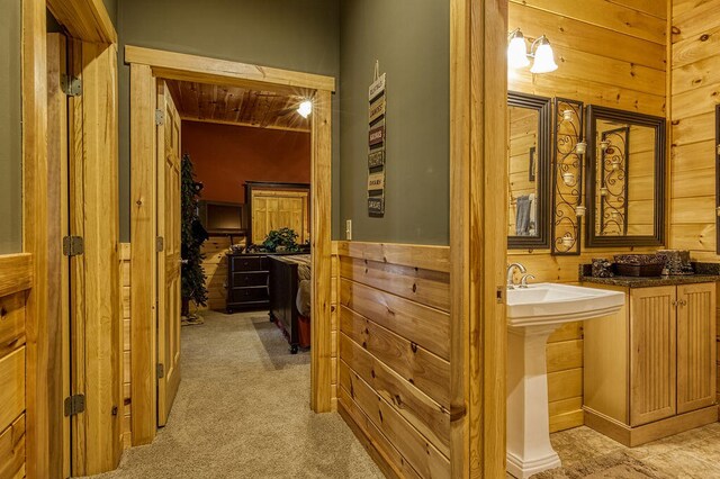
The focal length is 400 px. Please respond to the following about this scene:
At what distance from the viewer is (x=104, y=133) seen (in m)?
1.99

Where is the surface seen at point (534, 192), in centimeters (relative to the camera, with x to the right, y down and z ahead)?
(107, -29, 245)

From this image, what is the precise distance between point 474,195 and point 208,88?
4.09 metres

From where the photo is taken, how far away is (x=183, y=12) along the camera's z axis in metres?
2.30

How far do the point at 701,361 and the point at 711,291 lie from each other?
0.44 m

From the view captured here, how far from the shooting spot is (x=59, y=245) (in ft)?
6.22

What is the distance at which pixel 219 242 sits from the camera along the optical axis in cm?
638

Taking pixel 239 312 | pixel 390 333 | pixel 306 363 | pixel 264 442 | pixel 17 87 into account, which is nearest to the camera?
pixel 17 87

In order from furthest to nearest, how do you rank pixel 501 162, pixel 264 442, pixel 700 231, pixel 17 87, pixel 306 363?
pixel 306 363 → pixel 700 231 → pixel 264 442 → pixel 501 162 → pixel 17 87

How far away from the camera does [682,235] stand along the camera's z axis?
9.21 feet

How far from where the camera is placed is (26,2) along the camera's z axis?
3.34 ft

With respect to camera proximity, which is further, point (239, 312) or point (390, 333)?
point (239, 312)

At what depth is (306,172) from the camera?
6.93 metres

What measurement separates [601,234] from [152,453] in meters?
3.02

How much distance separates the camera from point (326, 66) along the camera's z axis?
2.62 m

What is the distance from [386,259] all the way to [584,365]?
160 centimetres

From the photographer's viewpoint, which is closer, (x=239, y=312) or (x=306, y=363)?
(x=306, y=363)

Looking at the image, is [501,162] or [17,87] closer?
[17,87]

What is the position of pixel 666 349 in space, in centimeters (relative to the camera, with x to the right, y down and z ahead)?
(181, 65, 237)

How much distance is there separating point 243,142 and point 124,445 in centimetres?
512

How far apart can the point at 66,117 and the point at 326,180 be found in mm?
1388

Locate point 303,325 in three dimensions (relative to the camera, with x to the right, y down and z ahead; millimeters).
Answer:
(-566, 857, 3994)

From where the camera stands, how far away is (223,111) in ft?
18.1
